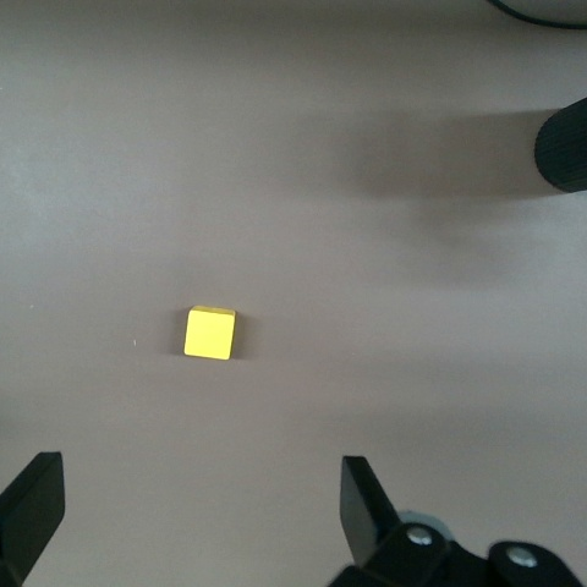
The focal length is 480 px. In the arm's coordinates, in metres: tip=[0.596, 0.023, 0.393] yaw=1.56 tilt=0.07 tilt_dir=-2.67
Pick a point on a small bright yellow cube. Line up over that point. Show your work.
Small bright yellow cube: pixel (212, 324)
Where the gripper would land: (236, 327)
Error right in the image ≈ -0.025 m
Error up in the image ≈ 0.009 m
Image right, in the arm's axes = (cos(yaw), sin(yaw)) = (cos(1.56), sin(1.56)) = (0.011, 1.000)
Image up, in the arm's axes = (-sin(yaw), cos(yaw)) = (-1.000, 0.011)
Move = error right × image right + error up × image up = -0.025 × (0.011, 1.000) + 0.009 × (-1.000, 0.011) = (-0.009, -0.025) m
Target = tip + move = (0.596, 0.023) + (-0.009, -0.025) = (0.587, -0.002) m
Length of the move = √((-0.009)² + (-0.025)²) = 0.027 m
Lined up to begin with (within 0.02 m)? 0.027 ≥ 0.02, so no
